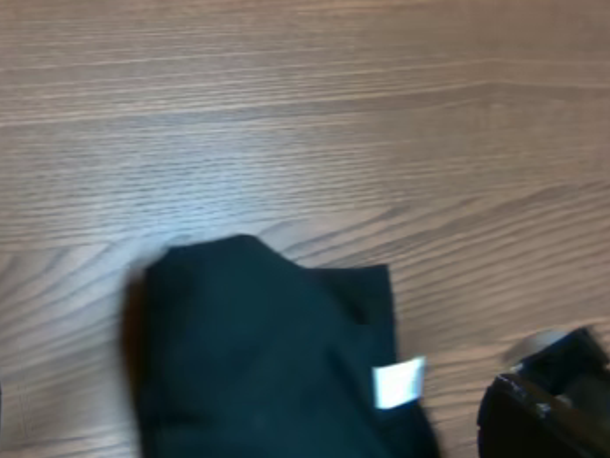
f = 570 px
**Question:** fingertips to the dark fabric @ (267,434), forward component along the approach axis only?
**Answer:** 6.4 inches

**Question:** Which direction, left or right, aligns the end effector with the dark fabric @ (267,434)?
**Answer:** right

